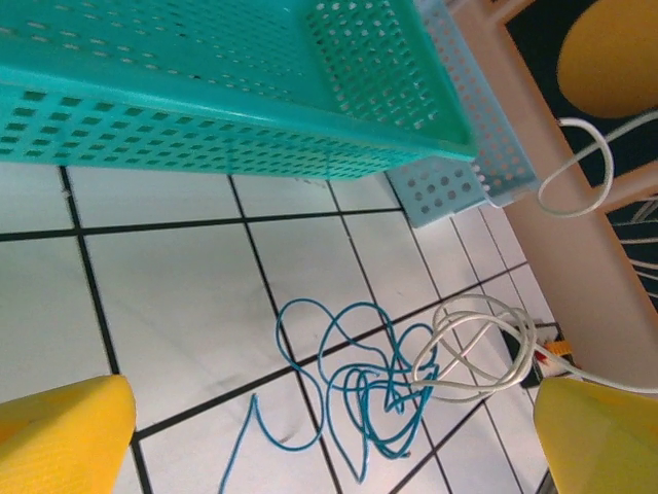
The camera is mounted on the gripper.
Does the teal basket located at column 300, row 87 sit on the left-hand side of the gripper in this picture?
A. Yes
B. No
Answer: A
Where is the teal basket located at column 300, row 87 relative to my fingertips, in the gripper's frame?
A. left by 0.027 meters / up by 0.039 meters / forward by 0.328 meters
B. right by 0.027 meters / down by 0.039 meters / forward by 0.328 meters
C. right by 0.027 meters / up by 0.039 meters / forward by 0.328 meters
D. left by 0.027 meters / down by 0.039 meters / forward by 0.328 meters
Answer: A
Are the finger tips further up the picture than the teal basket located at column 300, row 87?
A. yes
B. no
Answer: B
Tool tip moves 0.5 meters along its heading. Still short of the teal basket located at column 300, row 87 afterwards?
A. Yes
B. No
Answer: B
